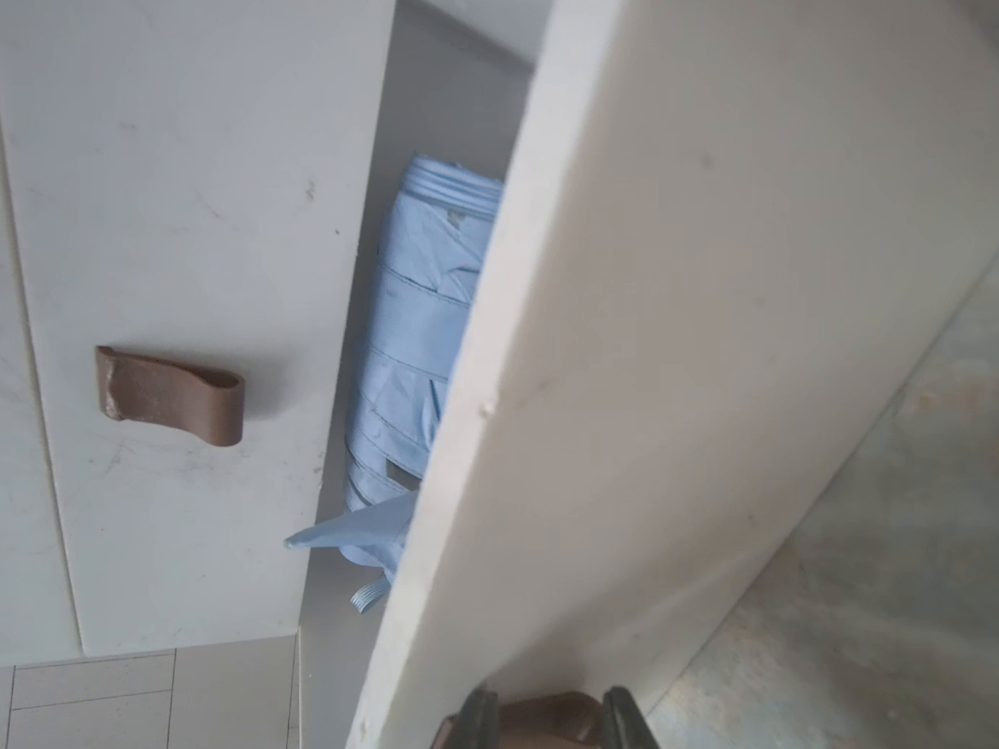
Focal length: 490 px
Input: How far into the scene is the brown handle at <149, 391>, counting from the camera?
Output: 0.144m
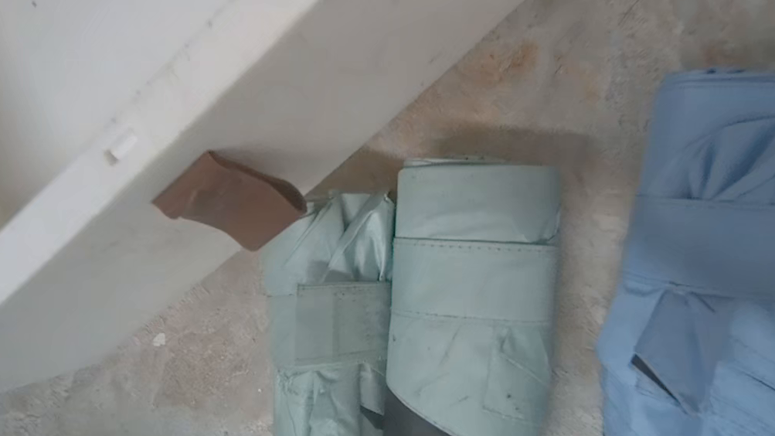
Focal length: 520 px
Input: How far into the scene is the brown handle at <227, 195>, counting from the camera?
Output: 0.135m
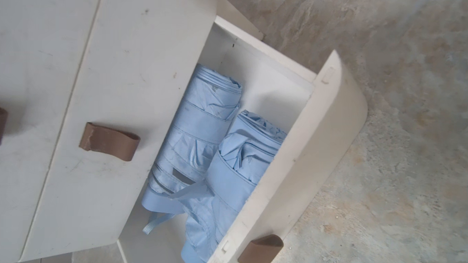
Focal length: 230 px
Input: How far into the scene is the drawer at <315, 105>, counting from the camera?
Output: 0.132m
